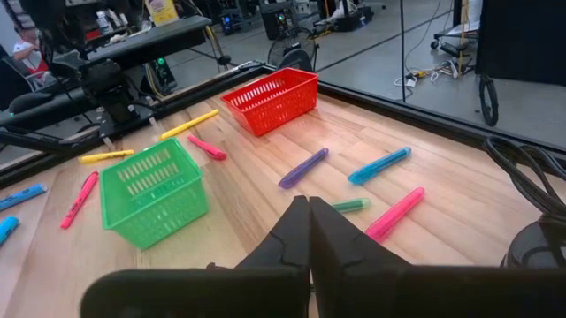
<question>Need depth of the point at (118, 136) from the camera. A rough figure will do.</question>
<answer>Roughly 67 cm.</answer>
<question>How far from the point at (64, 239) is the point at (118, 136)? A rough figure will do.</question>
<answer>Roughly 34 cm.</answer>
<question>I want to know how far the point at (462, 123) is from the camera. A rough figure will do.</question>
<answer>Roughly 35 cm.</answer>
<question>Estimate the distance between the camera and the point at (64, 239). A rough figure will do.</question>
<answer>Roughly 39 cm.</answer>
